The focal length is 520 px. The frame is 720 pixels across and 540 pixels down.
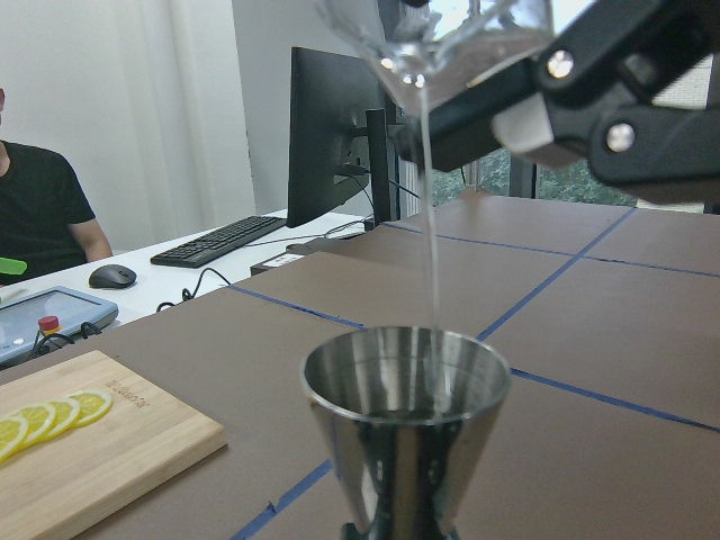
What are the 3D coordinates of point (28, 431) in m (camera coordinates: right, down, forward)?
(-0.267, 0.128, 0.419)

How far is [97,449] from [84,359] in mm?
177

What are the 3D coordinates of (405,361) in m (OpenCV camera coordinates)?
(0.013, 0.025, 0.147)

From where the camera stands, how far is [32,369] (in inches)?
22.48

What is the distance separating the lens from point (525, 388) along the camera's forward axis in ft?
1.621

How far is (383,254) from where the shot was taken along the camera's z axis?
0.918 metres

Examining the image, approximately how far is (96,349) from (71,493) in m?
0.280

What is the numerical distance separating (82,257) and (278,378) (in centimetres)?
132.8

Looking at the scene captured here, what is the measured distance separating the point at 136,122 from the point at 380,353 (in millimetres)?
2824

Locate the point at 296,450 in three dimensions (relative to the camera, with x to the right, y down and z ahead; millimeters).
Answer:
(-52, 144, 425)

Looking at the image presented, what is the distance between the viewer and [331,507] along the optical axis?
36.3 cm

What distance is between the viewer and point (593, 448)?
16.06 inches

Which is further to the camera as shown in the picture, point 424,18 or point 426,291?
point 426,291

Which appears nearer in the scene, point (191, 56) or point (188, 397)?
point (188, 397)

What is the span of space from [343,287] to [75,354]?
355 millimetres

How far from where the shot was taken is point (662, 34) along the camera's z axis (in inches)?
3.82

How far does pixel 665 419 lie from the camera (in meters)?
0.440

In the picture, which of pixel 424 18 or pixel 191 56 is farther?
pixel 191 56

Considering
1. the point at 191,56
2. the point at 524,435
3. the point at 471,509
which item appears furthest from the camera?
the point at 191,56

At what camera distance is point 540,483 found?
1.232 feet

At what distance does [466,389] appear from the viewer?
0.449 feet

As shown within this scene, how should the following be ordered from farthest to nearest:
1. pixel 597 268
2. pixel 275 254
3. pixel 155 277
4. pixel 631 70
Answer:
pixel 275 254, pixel 155 277, pixel 597 268, pixel 631 70
